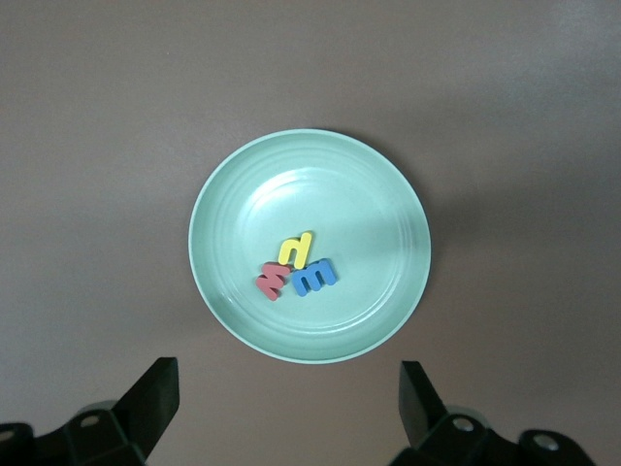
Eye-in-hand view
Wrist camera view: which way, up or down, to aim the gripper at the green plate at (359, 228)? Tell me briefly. Should be up.
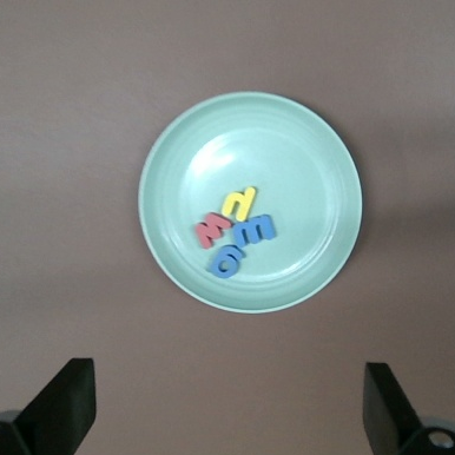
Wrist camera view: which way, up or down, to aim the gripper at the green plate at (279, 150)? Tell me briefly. Should be up.
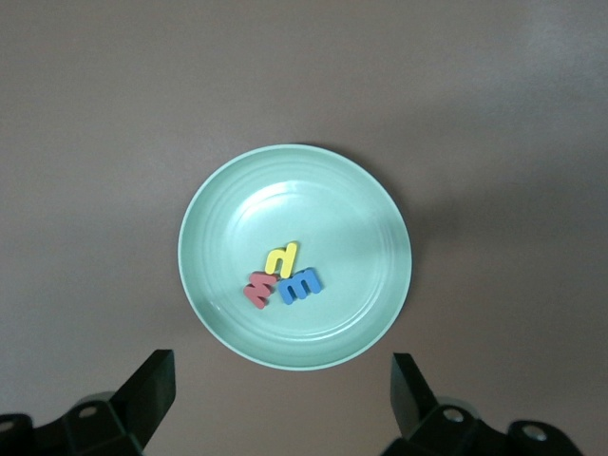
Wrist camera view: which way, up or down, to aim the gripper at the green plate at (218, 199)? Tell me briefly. Should be up.
